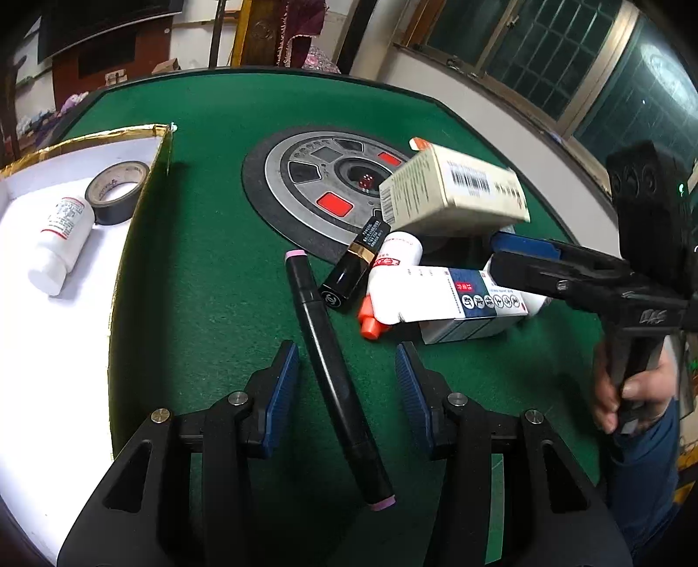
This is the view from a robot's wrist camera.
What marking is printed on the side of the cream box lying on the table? A barcode
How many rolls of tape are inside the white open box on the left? There is one roll of tape in it.
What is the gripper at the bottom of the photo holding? It isn't holding anything; its jaws are open on either side of a black marker.
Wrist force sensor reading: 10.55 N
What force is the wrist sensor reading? 10.55 N
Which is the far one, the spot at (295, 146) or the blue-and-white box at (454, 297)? Ranking the spot at (295, 146) and the blue-and-white box at (454, 297) by depth, the farther comes out as the spot at (295, 146).
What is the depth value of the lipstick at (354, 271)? The range from the camera to the lipstick at (354, 271) is 15.5 centimeters.
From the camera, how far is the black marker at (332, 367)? The camera is separated from the black marker at (332, 367) by 12.3 centimeters.
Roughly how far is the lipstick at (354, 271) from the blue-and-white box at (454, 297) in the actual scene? In the real scene, the lipstick at (354, 271) and the blue-and-white box at (454, 297) are separated by 5.9 centimeters, point to point.
